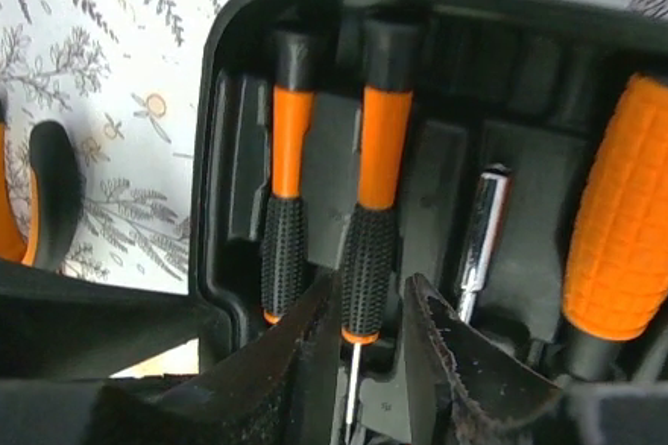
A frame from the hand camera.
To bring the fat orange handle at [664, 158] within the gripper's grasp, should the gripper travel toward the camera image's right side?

yes

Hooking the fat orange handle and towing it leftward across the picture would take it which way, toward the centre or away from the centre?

toward the centre

